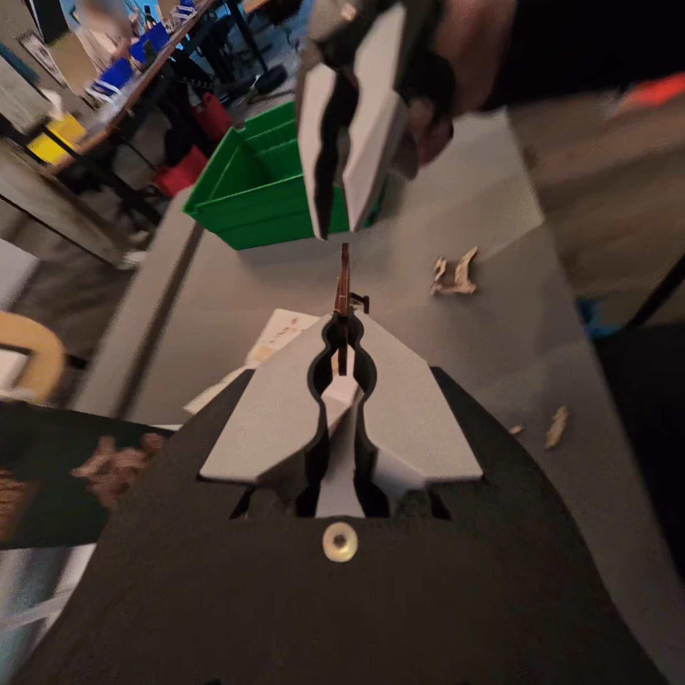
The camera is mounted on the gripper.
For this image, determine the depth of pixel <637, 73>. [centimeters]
21
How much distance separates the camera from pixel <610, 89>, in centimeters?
22
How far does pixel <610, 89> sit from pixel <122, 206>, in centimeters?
359
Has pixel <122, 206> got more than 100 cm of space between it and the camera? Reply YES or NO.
YES.
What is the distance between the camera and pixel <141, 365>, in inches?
19
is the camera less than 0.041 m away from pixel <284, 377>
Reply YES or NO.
NO.
